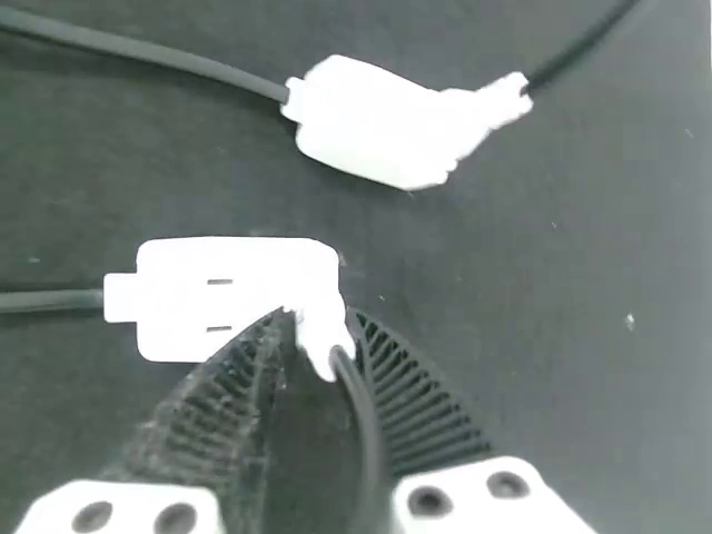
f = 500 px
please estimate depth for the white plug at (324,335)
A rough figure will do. ~12 cm
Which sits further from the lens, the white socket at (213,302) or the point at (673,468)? the point at (673,468)
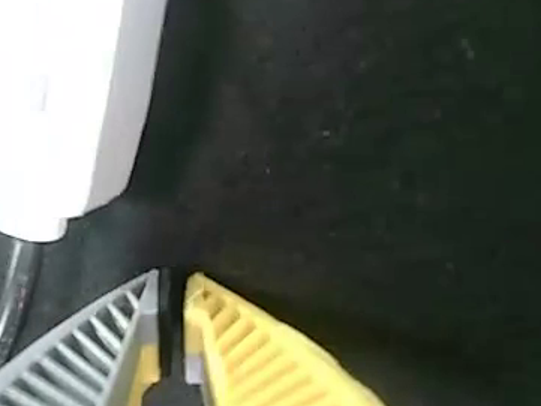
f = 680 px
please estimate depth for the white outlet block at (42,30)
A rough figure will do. ~10 cm
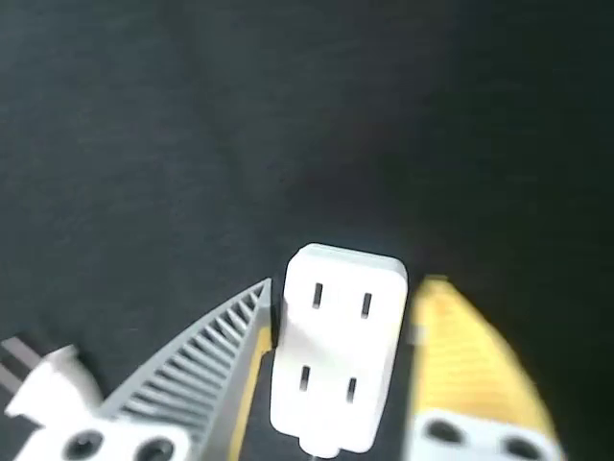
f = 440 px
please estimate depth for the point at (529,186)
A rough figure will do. ~13 cm
